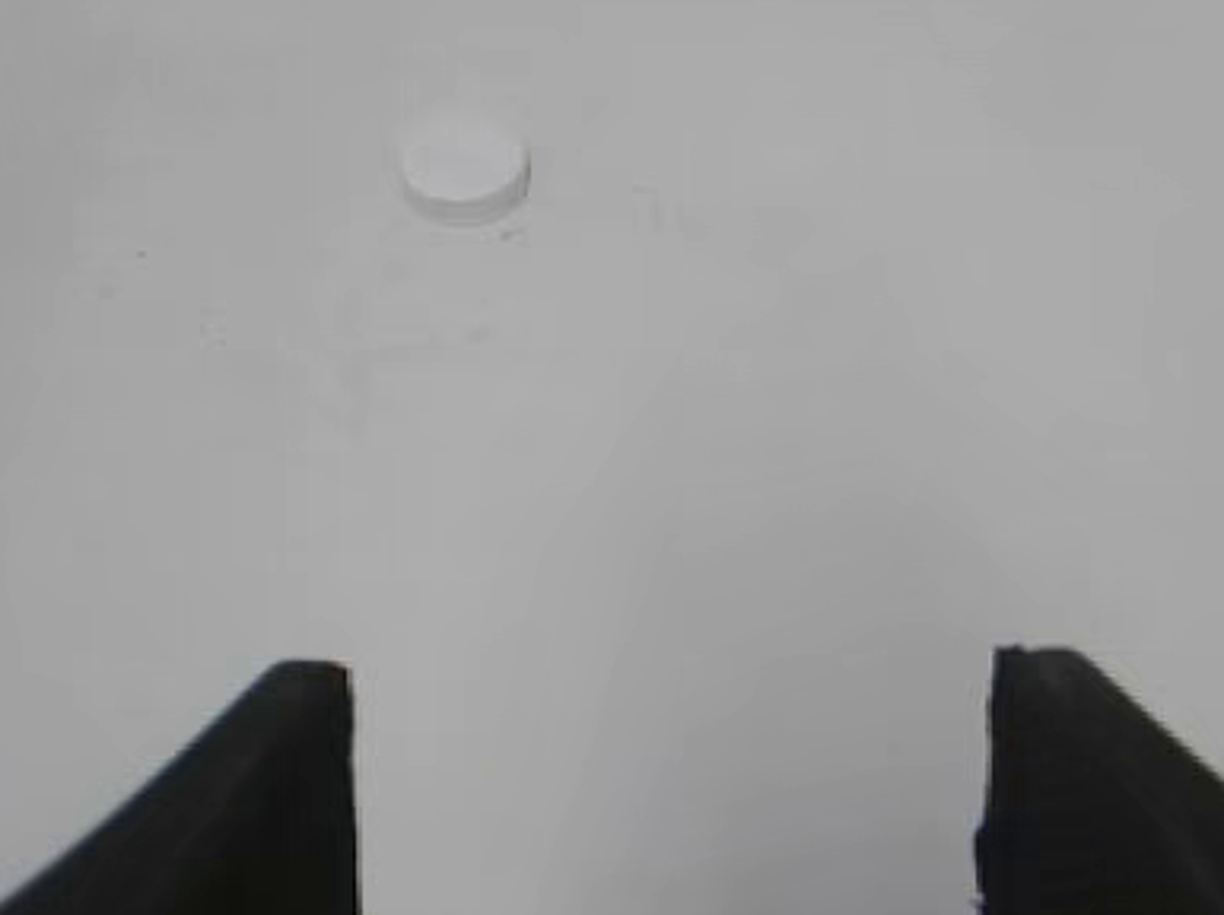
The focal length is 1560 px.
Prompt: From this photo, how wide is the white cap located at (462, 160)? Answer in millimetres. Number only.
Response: 38

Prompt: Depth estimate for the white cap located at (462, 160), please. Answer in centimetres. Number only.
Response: 47.1

